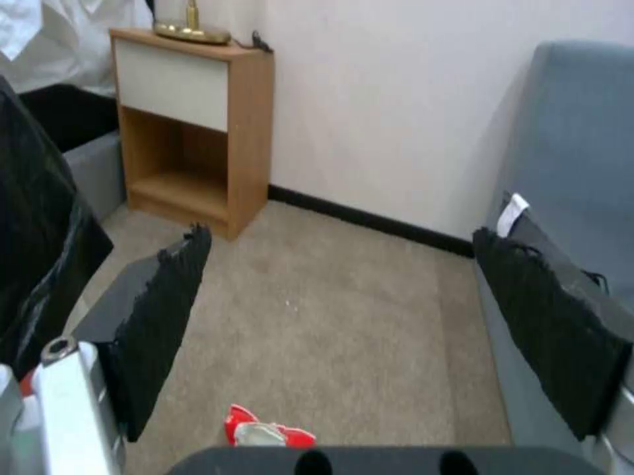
distance the surface at (451, 152) and the surface at (205, 70)
Answer in millimeters. Digits only.
821
How far away from the viewer does the surface at (171, 322) sit in millimeters? Digits only.
93
Need depth of the surface at (451, 152) from the camera. Answer in millimeters. Digits only.
1120
In terms of distance to the camera, which is greater: the surface at (455, 289) or the surface at (13, 110)?
surface at (455, 289)
Find the distance between the surface at (111, 349) and the camera. Answer in millimeters. Digits only.
69
Find the distance between the surface at (171, 322) and the surface at (13, 110). Answer in millimeters. Digits only.
294
